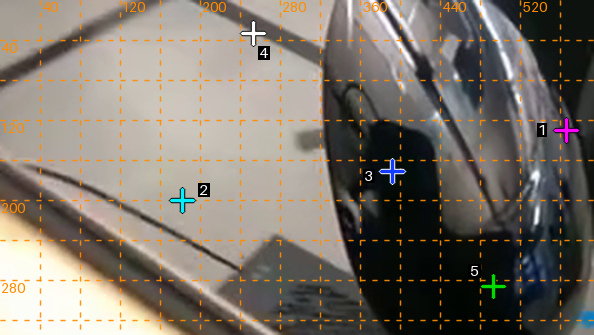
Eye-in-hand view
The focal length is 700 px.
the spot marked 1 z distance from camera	87mm
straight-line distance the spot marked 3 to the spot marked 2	1541mm
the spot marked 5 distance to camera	81mm
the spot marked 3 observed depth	85mm
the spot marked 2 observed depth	1603mm
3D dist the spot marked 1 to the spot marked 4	2010mm
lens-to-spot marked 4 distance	2058mm
